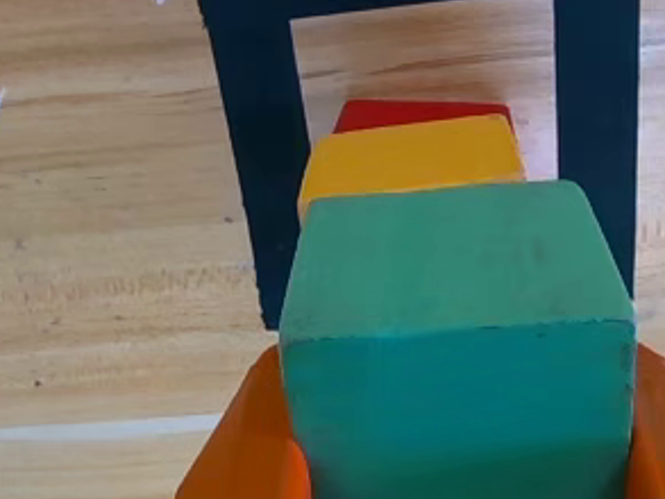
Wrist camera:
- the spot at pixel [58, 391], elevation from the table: 0.0 centimeters.
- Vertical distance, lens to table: 22.0 centimeters.
